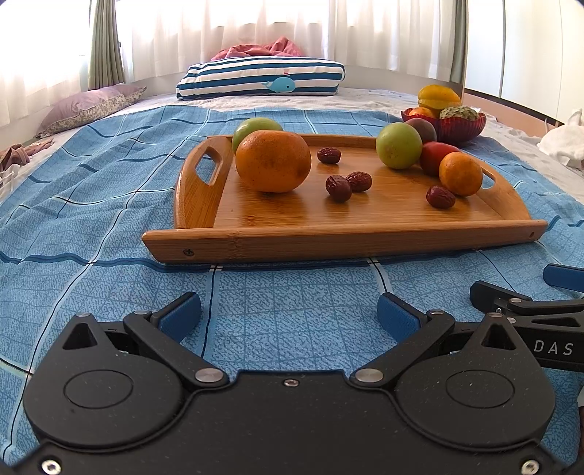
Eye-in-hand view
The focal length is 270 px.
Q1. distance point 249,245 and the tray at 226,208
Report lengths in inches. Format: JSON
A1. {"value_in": 2.8}

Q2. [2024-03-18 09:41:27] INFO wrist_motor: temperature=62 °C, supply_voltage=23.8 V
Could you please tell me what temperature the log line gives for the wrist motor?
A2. The log line gives a wrist motor temperature of 62 °C.

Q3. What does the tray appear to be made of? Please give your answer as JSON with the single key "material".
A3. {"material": "wood"}

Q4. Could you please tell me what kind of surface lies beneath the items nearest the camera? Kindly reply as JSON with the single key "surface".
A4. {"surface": "blue fabric with a striped pattern"}

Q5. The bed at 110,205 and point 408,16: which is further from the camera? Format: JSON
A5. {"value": "point 408,16"}

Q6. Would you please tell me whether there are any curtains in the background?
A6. Yes, there are curtains in the background.

